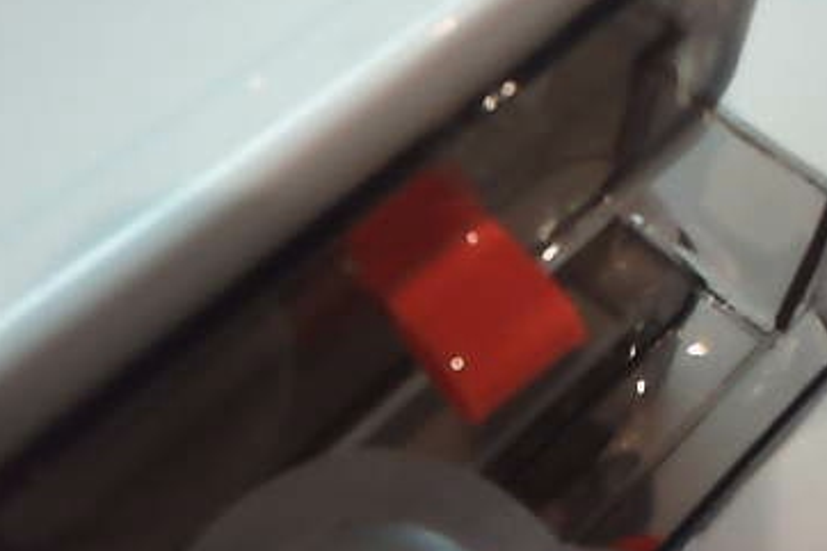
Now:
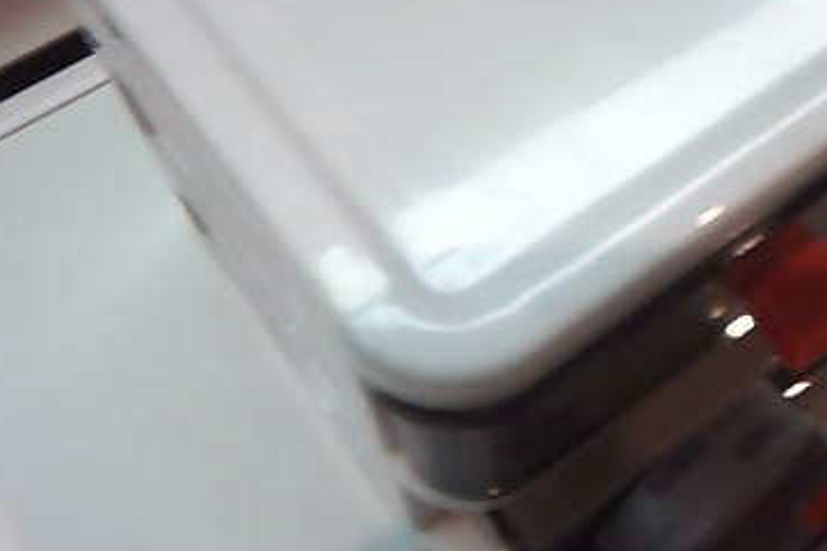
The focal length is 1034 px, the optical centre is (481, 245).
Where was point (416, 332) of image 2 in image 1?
out of view
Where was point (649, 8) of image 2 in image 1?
out of view
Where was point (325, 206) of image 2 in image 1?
out of view
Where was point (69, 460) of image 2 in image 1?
out of view
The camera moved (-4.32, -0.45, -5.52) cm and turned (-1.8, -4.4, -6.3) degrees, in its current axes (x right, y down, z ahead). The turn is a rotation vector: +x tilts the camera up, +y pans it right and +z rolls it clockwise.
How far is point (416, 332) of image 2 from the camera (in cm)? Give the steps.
Match in image 1: out of view, so can't triangulate
Estimated depth: about 12.8 cm
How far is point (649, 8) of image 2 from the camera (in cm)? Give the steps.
Match in image 1: out of view, so can't triangulate
Estimated depth: about 15.4 cm
